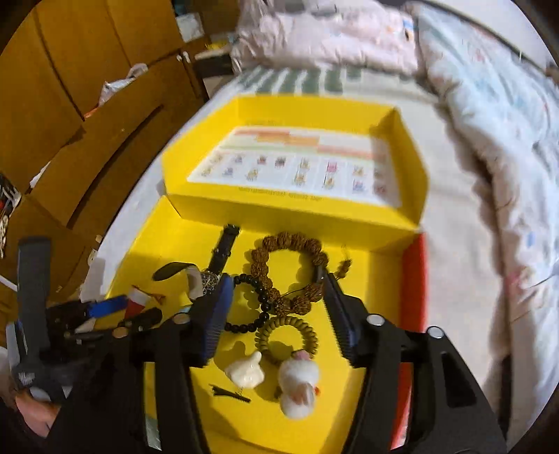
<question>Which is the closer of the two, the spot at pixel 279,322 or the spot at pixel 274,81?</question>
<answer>spot at pixel 279,322</answer>
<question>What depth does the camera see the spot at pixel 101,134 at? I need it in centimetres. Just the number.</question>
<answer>60.5</answer>
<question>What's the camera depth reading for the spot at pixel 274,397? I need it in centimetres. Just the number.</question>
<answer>15.9</answer>
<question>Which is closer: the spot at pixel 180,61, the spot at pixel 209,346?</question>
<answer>spot at pixel 209,346</answer>
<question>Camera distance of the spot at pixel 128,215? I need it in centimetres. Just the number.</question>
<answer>34.4</answer>
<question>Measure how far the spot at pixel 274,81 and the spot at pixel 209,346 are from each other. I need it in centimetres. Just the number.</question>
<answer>65.6</answer>
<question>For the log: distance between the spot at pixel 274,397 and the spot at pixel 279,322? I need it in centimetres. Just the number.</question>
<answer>8.0</answer>
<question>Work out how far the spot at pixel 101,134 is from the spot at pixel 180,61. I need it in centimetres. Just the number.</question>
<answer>82.3</answer>
